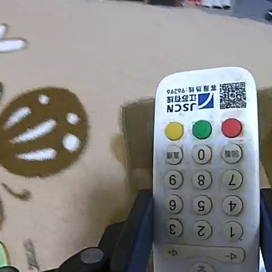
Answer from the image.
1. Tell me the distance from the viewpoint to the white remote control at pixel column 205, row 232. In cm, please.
10 centimeters
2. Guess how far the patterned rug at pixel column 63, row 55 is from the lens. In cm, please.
38 centimeters
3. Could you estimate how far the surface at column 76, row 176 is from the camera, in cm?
30 centimeters
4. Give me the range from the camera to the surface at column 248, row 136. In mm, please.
104 millimeters
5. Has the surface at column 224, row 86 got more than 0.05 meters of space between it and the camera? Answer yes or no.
yes
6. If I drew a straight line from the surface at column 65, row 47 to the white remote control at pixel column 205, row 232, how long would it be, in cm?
35 centimeters
